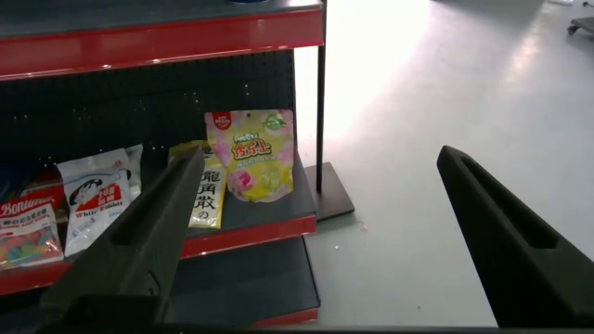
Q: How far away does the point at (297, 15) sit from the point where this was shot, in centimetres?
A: The point at (297, 15) sits about 35.0 centimeters away.
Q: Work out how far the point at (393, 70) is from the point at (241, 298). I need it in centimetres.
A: I'd say 170.1 centimeters.
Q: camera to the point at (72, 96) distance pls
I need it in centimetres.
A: About 67.3 centimeters.
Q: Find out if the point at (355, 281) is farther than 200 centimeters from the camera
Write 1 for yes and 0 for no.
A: 0
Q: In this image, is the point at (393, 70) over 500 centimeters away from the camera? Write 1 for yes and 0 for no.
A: 0
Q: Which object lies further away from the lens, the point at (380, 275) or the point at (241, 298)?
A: The point at (380, 275) is farther.
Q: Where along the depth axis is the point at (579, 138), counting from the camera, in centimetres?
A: The camera is 167.3 centimeters from the point at (579, 138).
